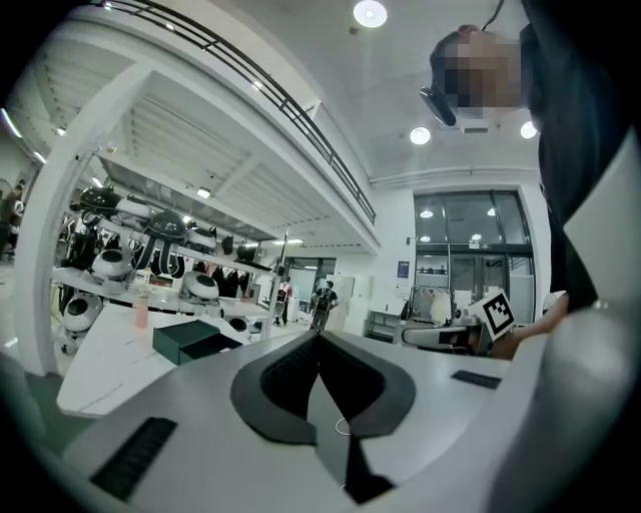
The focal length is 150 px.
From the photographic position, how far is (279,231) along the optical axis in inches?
166.74

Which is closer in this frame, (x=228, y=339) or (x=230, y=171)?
(x=228, y=339)

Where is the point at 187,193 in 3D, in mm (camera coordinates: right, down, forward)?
(-979, -479, 887)

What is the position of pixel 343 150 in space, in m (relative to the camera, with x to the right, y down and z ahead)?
(0.654, -2.685, 3.325)

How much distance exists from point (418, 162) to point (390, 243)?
256.9 cm

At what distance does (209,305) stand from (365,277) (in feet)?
12.638

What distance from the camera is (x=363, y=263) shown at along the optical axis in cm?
445.5

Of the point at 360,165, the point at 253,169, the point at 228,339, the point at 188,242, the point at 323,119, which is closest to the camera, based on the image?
the point at 228,339

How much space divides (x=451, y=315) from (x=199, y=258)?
4525 mm

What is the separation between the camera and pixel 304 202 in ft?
9.196

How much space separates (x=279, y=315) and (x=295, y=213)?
3084mm

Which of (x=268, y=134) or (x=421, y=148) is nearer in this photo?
(x=268, y=134)

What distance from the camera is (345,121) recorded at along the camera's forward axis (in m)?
2.857

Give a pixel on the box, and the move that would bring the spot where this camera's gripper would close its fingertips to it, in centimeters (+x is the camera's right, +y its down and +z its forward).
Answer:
(195, 341), offset (-42.7, 23.8, 28.9)

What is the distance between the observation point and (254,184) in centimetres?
242.1

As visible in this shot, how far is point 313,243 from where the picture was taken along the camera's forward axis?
530.9 centimetres

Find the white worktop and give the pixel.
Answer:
(94, 366)

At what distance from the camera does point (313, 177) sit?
1890mm

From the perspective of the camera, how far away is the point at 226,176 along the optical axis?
2214mm
